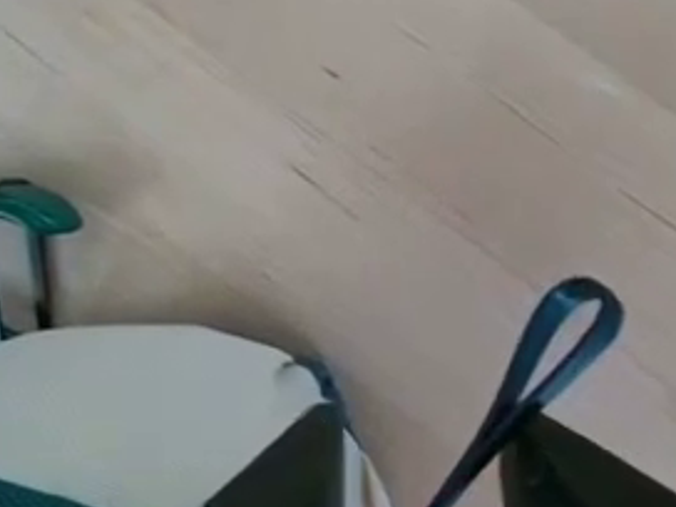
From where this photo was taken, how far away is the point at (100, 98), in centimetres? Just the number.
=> 20.5
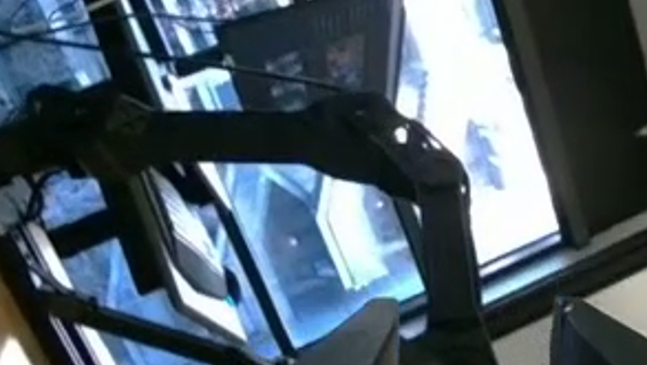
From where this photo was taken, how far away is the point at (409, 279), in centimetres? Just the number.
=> 366.6
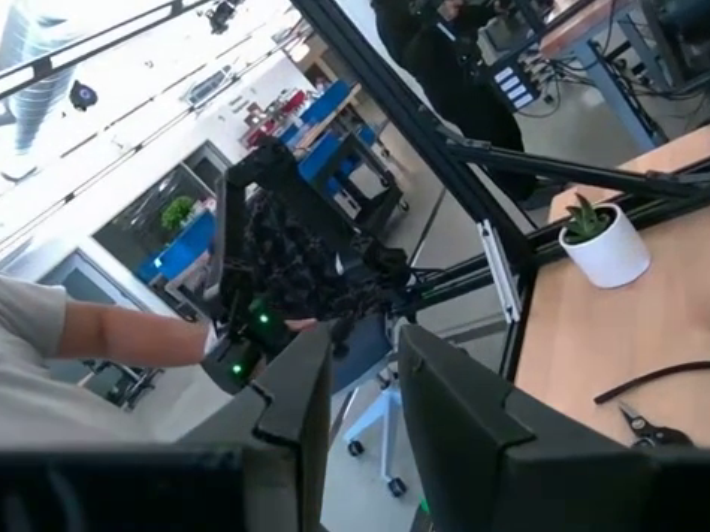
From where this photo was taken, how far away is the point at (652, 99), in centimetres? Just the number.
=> 212.7
